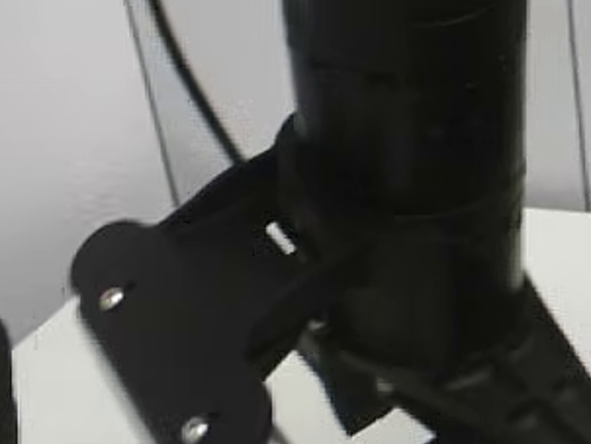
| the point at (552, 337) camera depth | 24.5 centimetres |
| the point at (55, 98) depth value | 73.7 centimetres |
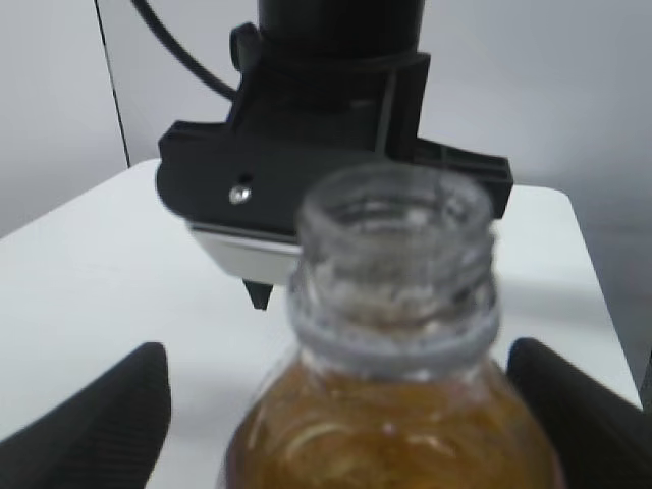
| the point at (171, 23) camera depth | 62.2 centimetres |
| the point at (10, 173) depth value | 57.3 centimetres |
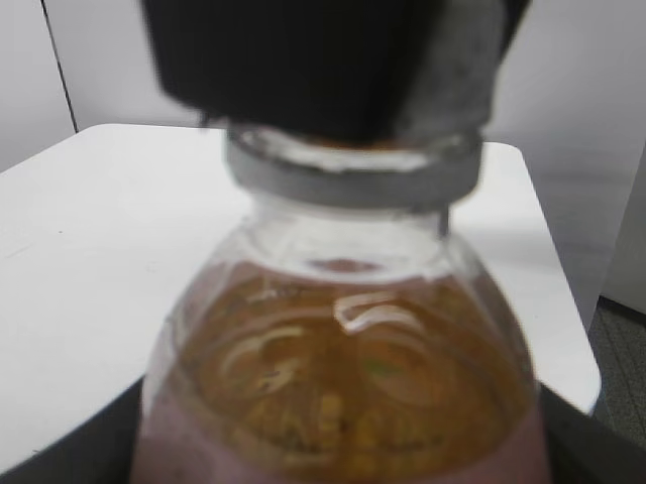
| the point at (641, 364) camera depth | 108.7 centimetres |
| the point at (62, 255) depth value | 38.9 centimetres |
